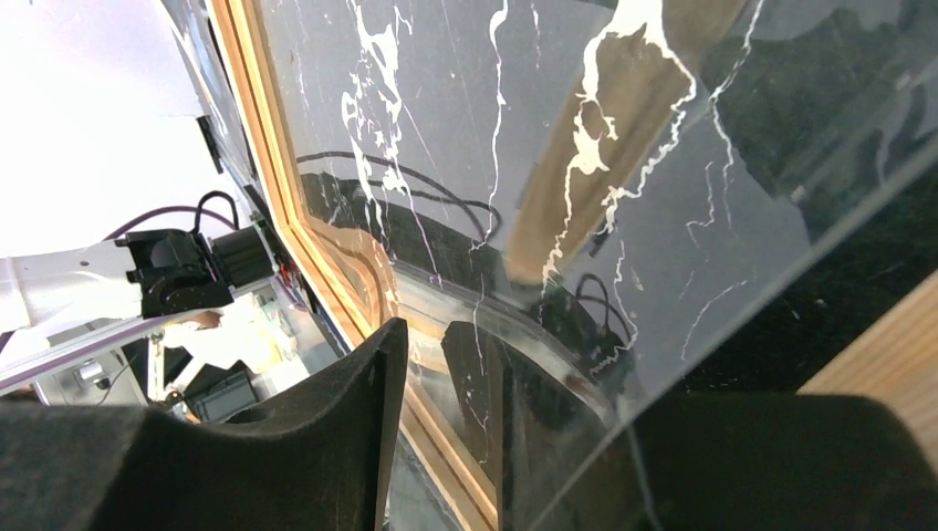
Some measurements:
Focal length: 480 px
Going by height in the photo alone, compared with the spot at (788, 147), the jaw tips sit lower.
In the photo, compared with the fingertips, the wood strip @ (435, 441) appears lower.
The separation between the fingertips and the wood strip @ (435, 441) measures 0.14 meters.
